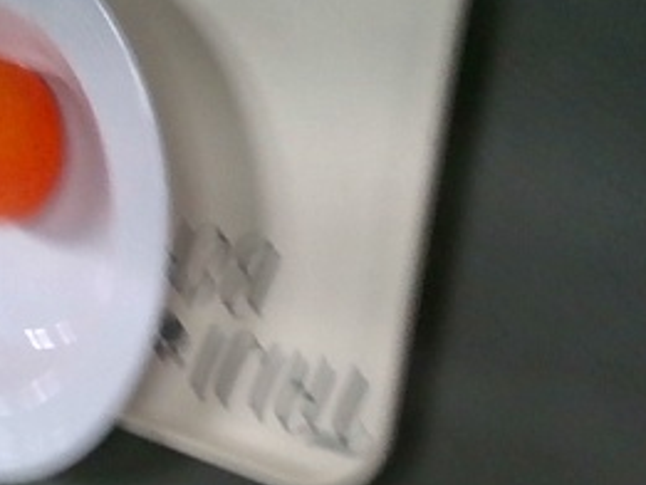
From this vantage point, how far off is pixel <417, 357>?
Answer: It's 33.5 cm away.
pixel <355, 211> further than 50 cm from cam
True or false?
Answer: false
I'd like the distance from the camera to pixel <228, 332>.
Answer: Close to 37.4 cm.
From this vantage point, how far off is pixel <506, 313>?
Answer: Roughly 31.6 cm from the viewpoint.
I'd like the distance from the camera to pixel <347, 275>.
Answer: Estimated at 34.5 cm.
Depth to pixel <308, 129>, please.
Answer: Estimated at 35.2 cm.
